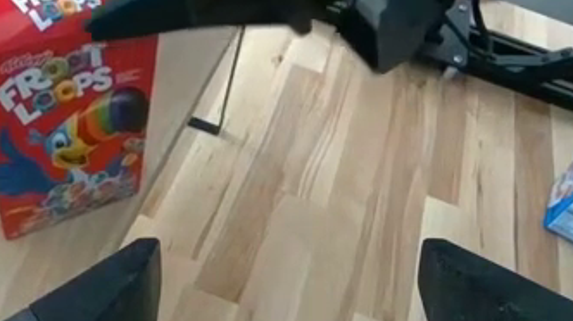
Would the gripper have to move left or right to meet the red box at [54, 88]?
Left

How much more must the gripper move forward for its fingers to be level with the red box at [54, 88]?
11.0 cm

